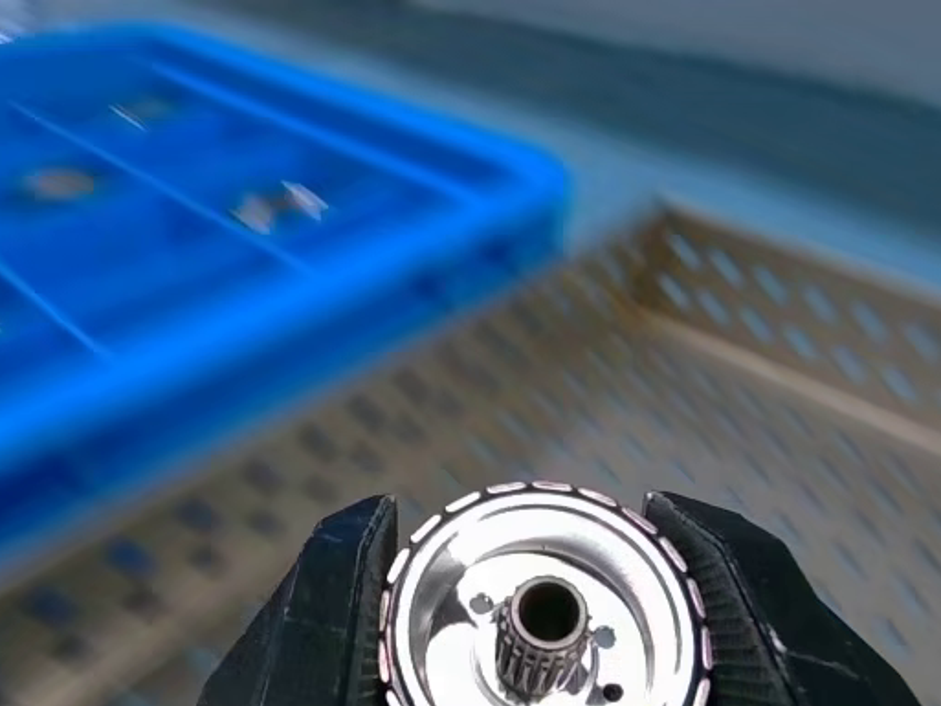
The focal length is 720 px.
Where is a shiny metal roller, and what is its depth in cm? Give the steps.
Pixel: (545, 640)
Endpoints: (384, 679), (703, 618)
Size in pixels = sqrt((703 - 384)**2 + (679 - 618)**2) = 325 px
Physical size ~ 3.5 cm
Distance = focal length * physical size / size in pixels = 720 * 3.5 / 325 = 7.8 cm
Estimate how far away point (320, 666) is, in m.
0.066
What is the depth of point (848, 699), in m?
0.061
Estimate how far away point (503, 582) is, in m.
0.084
